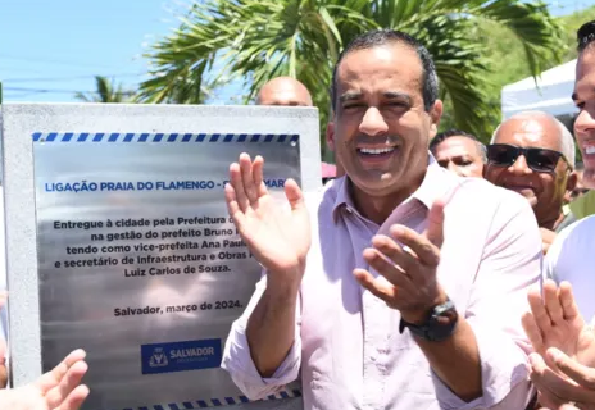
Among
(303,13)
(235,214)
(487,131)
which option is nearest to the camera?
(235,214)

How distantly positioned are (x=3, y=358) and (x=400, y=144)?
1360 mm

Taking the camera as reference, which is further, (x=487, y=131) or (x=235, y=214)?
(x=487, y=131)

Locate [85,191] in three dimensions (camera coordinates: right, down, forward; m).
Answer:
(-0.66, -0.04, 2.36)

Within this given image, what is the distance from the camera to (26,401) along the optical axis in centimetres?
159

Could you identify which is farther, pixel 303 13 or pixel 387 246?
pixel 303 13

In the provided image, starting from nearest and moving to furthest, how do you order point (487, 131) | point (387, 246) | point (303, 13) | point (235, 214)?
point (387, 246) < point (235, 214) < point (303, 13) < point (487, 131)

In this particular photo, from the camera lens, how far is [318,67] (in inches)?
289

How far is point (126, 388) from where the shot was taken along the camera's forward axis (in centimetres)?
240

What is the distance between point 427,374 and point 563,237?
0.69m

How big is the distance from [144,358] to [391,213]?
908mm

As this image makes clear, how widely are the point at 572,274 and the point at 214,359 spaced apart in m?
1.16

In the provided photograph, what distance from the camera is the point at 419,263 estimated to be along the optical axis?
6.10 ft

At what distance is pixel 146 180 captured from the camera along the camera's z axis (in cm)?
245

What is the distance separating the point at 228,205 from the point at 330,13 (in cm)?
513

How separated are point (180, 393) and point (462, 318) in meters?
1.01

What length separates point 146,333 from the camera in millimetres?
2429

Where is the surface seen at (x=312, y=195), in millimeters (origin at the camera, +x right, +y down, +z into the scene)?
(48, -31, 2551)

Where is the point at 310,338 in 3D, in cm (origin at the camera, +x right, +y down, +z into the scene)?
(4, 40, 230)

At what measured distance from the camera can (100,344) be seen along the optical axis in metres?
2.36

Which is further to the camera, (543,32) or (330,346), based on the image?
(543,32)

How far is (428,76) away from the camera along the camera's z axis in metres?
2.47

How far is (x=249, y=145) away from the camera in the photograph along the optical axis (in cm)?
265
